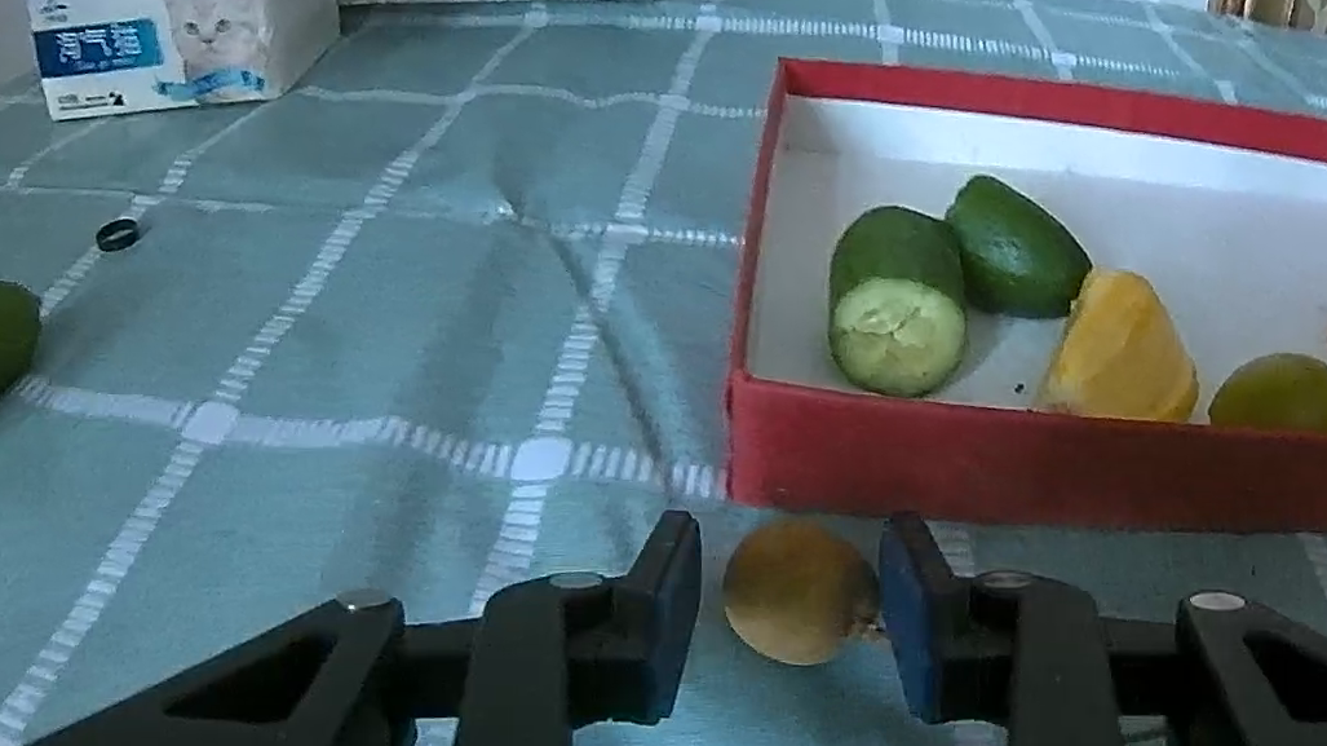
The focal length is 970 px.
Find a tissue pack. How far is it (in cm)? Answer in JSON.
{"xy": [228, 5], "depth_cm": 34.4}
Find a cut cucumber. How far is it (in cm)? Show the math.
Position in the image: (896, 279)
Endpoints: (830, 301), (963, 301)
Size in the image = 963 − 830 = 133 px
True size ≈ 3.1 cm
Distance from the camera = focal length × true size ÷ size in the image = 970 × 3.1 ÷ 133 = 22.6 cm
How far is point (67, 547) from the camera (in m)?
0.17
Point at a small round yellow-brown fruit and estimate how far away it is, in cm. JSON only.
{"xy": [801, 588], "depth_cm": 13.8}
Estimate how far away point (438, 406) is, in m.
0.22
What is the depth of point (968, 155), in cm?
35.0
